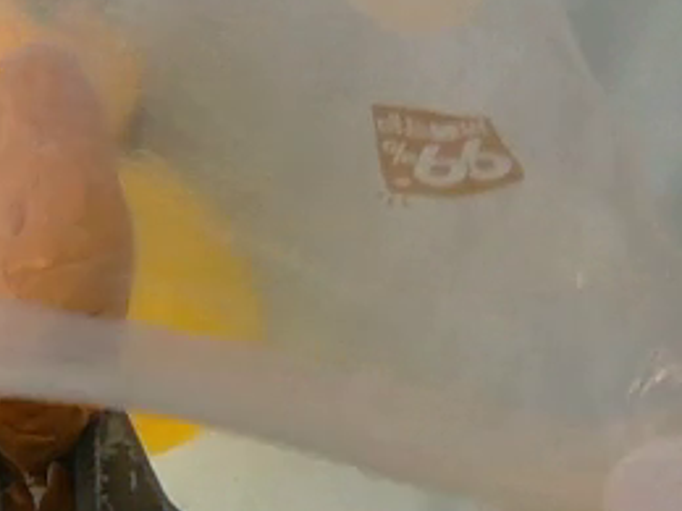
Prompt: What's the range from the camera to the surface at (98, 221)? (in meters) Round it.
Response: Roughly 0.13 meters from the viewpoint.

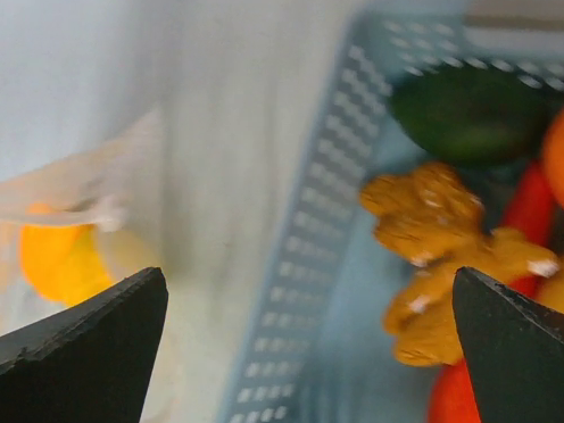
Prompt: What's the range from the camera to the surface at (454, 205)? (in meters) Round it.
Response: Roughly 0.27 meters from the viewpoint.

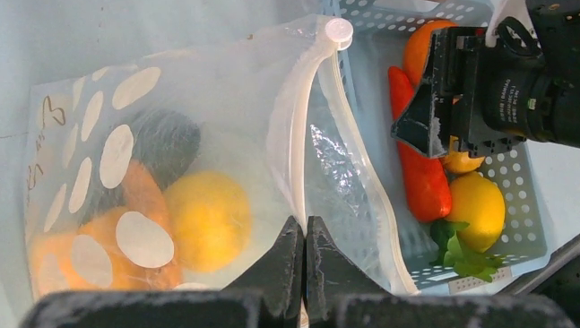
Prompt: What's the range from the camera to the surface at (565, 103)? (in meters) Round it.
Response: Roughly 0.23 meters from the viewpoint.

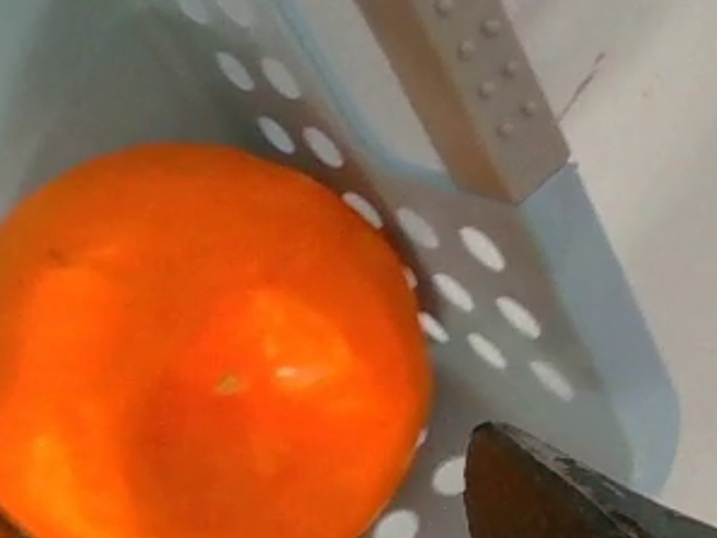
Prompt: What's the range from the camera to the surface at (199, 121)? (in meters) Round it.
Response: Roughly 0.20 meters from the viewpoint.

